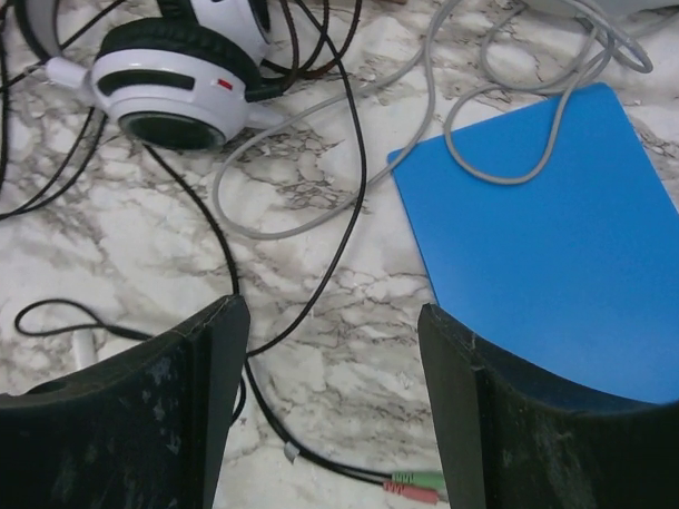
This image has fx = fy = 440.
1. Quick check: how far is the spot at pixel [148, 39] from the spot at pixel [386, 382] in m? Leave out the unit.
0.251
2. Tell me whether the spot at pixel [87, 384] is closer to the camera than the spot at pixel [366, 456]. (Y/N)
Y
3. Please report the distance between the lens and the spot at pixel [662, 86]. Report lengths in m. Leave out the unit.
0.295
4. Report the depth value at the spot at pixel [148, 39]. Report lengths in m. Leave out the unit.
0.242
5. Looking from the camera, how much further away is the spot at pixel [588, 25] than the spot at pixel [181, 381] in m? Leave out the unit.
0.201
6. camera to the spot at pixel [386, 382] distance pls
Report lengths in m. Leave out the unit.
0.290
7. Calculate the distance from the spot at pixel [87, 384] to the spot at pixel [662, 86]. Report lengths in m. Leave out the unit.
0.371
